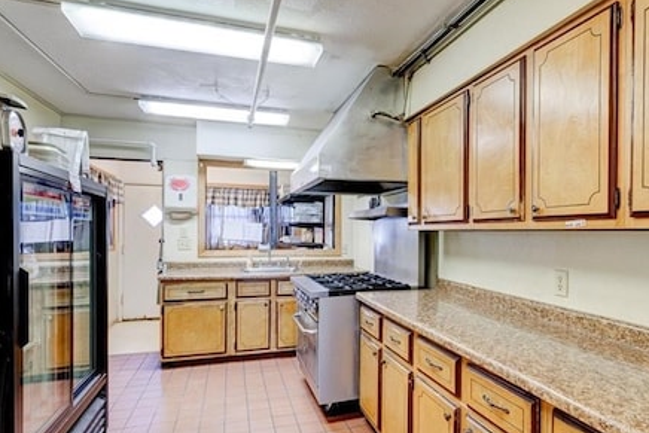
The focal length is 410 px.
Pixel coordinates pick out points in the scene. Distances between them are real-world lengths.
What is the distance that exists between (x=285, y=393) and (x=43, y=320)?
72.2 inches

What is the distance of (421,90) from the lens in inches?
111

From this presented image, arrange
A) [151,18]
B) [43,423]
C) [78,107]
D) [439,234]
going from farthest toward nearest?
[78,107]
[439,234]
[151,18]
[43,423]

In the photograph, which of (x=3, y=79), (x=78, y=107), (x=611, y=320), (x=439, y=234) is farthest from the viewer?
(x=78, y=107)

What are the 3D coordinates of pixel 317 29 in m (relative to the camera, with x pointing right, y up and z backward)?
(-0.02, 1.15, -2.62)

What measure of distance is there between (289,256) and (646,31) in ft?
13.9

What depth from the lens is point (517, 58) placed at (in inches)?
70.0

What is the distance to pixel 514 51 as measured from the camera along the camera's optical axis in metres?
1.80

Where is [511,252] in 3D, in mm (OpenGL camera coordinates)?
(1045, -200, -2162)

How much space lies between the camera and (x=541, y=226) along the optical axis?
1.59 m

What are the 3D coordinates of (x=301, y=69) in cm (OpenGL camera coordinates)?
(-15, 111, -323)

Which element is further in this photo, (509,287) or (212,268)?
(212,268)

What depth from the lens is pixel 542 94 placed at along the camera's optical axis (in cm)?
160

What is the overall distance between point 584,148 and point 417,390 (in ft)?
4.32

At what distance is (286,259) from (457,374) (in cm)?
355

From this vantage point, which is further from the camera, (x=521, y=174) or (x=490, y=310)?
(x=490, y=310)

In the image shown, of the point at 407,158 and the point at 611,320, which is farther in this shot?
the point at 407,158

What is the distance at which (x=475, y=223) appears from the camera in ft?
6.75

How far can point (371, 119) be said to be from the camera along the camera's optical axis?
10.0 ft

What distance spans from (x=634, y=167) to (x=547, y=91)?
529 millimetres

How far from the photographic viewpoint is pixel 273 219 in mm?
5063

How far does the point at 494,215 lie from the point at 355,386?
1712 millimetres

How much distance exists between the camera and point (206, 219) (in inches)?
196
